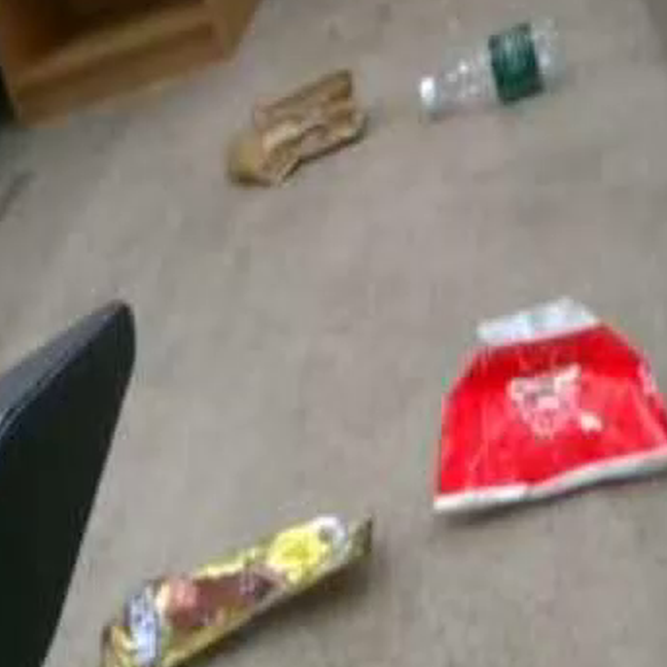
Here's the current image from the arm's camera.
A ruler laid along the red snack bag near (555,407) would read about 14.7 cm.
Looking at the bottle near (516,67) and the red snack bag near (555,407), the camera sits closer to the red snack bag.
